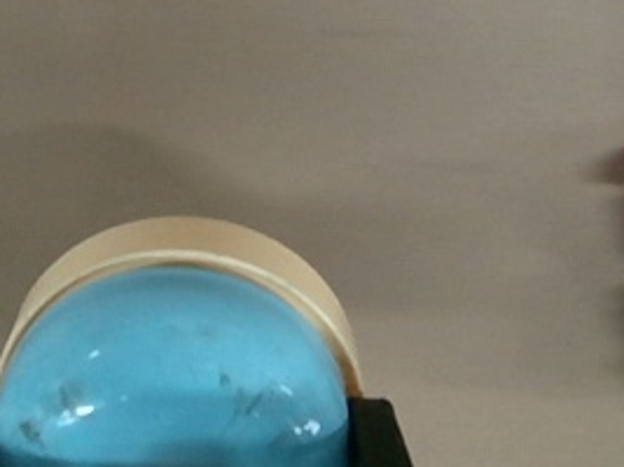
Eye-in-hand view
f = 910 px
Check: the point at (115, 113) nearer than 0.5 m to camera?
yes
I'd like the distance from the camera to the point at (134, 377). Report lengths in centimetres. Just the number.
13.2
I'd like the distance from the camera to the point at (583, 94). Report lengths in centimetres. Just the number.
22.2
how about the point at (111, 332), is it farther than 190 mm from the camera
no
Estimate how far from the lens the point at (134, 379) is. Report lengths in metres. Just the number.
0.132
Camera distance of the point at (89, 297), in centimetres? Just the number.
14.2
